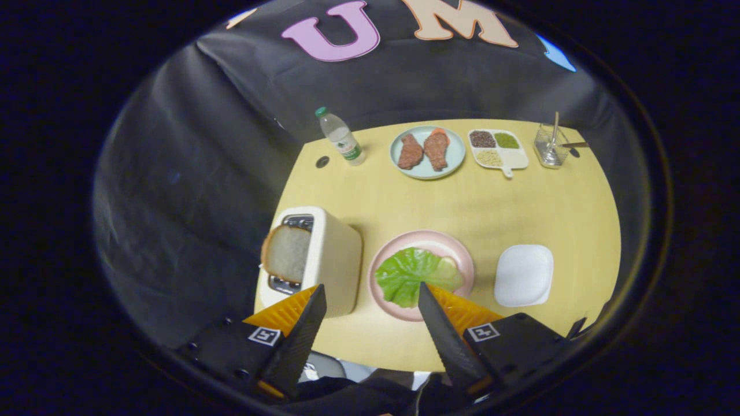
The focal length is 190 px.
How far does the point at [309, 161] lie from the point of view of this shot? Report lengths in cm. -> 64.5 centimetres
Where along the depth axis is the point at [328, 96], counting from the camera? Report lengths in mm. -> 569 millimetres
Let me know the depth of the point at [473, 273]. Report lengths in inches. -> 12.0 inches
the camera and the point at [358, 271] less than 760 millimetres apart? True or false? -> true
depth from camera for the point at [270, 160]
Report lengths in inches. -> 28.4 inches
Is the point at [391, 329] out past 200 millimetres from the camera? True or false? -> true
